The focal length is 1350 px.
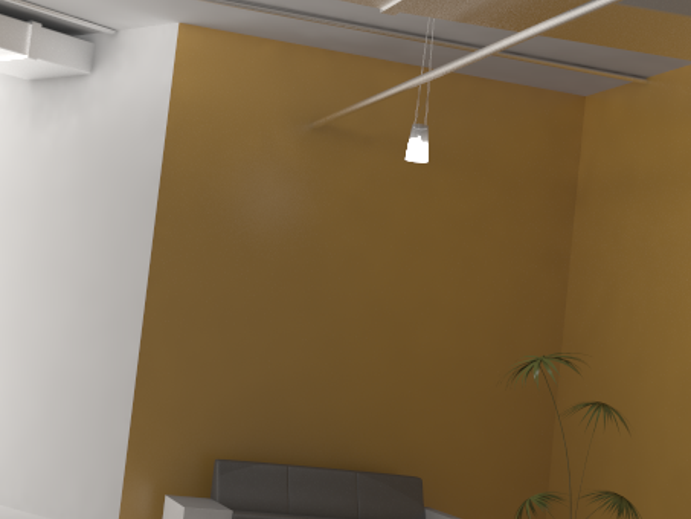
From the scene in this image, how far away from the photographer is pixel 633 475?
1152 centimetres

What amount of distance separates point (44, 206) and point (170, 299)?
190 cm

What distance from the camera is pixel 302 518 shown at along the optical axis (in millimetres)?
10977

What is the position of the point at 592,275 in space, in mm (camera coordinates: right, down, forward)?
(2277, 146, 12600)

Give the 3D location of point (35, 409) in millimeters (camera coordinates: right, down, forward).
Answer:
(-2880, 1397, 12487)

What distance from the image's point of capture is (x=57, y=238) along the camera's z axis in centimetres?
1262

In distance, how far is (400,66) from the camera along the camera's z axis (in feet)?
41.2

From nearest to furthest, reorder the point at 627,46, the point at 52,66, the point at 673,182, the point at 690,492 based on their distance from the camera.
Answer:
the point at 627,46 → the point at 690,492 → the point at 673,182 → the point at 52,66

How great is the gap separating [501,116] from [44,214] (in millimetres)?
4432

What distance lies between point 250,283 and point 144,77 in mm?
2090

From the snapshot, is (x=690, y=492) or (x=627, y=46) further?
(x=690, y=492)

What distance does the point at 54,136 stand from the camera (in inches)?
506

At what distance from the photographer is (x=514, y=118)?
12.9 metres

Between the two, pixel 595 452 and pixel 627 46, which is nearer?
pixel 627 46

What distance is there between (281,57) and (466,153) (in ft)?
6.49

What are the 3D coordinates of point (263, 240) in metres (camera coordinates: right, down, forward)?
(-0.74, -0.17, 12.05)

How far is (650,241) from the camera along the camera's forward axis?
1173 cm

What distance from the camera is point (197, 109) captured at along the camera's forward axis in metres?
11.9

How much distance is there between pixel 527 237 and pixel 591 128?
1.21 meters

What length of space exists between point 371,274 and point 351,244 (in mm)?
324

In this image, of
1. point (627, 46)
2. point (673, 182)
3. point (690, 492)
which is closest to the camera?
point (627, 46)

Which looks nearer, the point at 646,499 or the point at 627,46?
the point at 627,46

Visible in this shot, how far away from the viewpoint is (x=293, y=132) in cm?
1218
